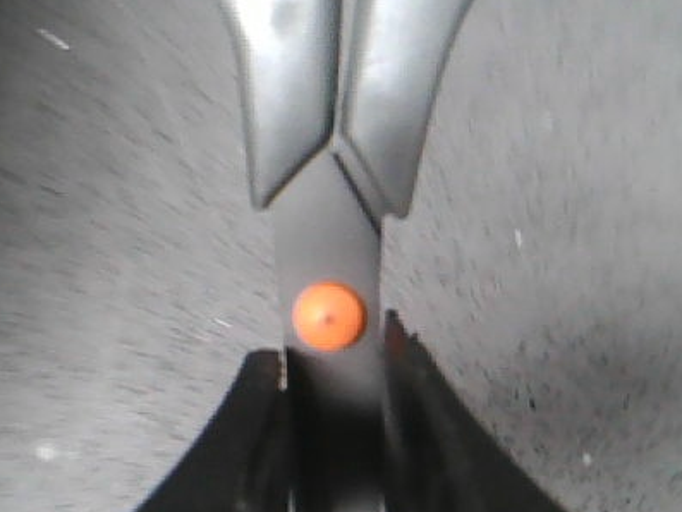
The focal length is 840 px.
Depth estimate for pixel (66, 0), please. (Unit: inches) No need to be exact. Say it as you would aloud.
=> fourteen inches
Kindly provide the distance between pixel (461, 207) and pixel (638, 390). (Unit: inches) No need to be exact. Say it as you would aloud.
=> four inches
how far away is pixel (461, 207) from the camera in this shot
(Unit: inches) No need to be exact. Say it as you would aloud.
=> fourteen inches
From the camera, how far is pixel (608, 284), in inches? No need to be exact. Say it as you would aloud.
=> thirteen inches
What is the range offset of pixel (428, 341) behind pixel (322, 109), in inches? No need to be exact. Say it as you would aloud.
=> nine inches
Checking: how far is pixel (526, 358) from my camera right now, in inches? No need to be exact. Say it as you would aloud.
=> thirteen inches
Depth reading at pixel (638, 390), in inches? No need to be exact. Say it as you would aloud.
=> thirteen inches
